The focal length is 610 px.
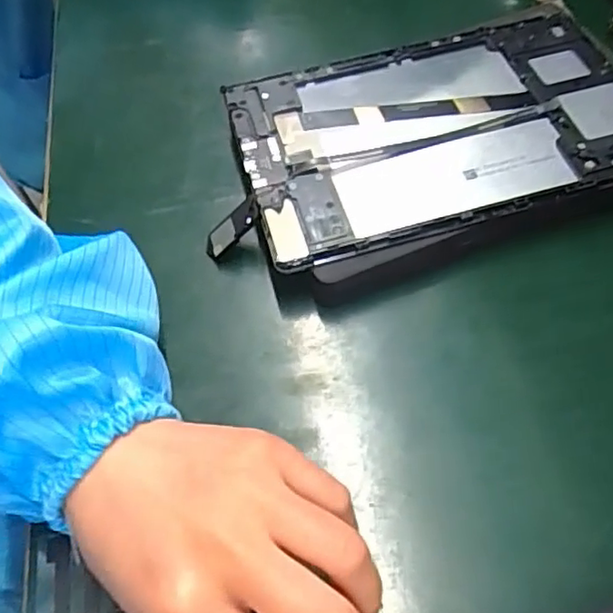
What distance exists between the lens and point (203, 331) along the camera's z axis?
33.1 centimetres

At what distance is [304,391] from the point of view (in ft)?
1.013

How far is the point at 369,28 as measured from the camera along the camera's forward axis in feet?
1.871

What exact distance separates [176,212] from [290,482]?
0.212 m

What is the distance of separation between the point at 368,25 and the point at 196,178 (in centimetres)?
28.9

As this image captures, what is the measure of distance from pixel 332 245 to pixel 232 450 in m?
0.138

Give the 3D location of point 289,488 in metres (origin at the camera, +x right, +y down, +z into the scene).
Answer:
(-0.006, 0.063, 0.211)

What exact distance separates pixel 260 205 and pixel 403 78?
144 mm

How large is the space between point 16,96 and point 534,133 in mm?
674

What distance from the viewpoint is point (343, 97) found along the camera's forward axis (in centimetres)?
40.7

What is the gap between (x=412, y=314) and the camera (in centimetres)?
32.1

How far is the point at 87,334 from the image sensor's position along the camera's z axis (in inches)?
9.23

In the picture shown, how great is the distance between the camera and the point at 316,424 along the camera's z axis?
0.299 meters

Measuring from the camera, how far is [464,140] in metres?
0.356

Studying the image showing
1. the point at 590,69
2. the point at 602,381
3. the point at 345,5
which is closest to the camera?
the point at 602,381

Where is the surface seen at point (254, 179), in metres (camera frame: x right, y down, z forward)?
(-0.029, -0.073, 0.350)

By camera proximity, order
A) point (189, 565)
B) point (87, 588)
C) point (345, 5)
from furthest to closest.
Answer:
point (345, 5) > point (87, 588) > point (189, 565)

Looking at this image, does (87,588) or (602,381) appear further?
(602,381)

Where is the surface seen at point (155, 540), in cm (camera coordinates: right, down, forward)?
(-4.8, 7.5, 19.8)

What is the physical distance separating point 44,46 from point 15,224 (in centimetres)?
46.0

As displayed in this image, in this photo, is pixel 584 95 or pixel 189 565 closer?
pixel 189 565

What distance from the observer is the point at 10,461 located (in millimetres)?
225
